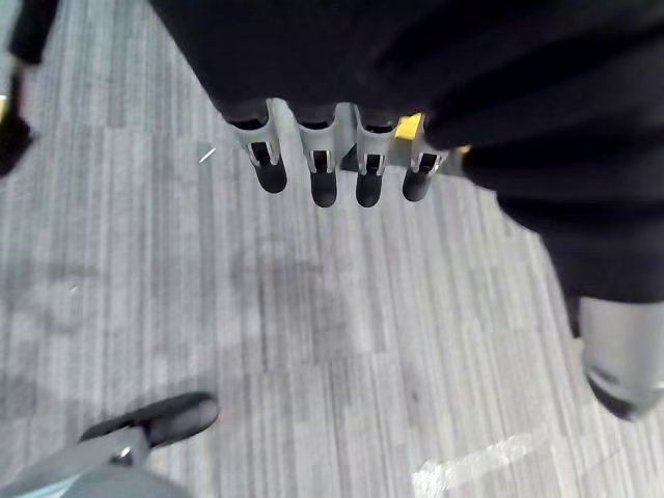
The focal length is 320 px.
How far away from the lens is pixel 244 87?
0.089m

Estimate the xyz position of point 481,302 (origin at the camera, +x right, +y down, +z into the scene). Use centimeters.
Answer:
(36.6, 8.9, 82.3)

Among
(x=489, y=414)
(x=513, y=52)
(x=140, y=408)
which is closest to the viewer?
(x=513, y=52)

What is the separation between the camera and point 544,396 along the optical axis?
83.5 centimetres

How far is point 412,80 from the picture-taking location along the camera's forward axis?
6.8cm

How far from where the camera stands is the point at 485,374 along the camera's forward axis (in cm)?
76.5

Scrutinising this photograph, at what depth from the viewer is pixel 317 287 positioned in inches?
25.47

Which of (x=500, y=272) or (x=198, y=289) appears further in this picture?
(x=500, y=272)

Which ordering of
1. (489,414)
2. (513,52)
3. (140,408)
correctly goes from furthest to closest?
(489,414) > (140,408) > (513,52)

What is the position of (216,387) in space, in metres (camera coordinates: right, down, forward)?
(-0.210, 0.207, 0.557)

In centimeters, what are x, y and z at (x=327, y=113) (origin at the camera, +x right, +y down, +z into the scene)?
(-0.5, -7.2, 15.2)

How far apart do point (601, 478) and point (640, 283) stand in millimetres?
1146

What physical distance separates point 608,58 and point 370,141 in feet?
0.403

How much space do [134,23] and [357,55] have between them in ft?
2.706

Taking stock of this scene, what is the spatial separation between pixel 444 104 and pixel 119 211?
0.643 m

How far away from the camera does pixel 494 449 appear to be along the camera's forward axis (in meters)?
0.725

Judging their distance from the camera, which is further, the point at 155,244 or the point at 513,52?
the point at 155,244

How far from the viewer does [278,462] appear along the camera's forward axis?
561mm

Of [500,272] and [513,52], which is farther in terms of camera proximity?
[500,272]

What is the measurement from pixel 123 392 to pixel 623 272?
0.638 metres

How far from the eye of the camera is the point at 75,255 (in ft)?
1.743

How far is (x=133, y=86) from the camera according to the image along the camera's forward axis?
61.6 cm

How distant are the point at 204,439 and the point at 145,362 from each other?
0.161m
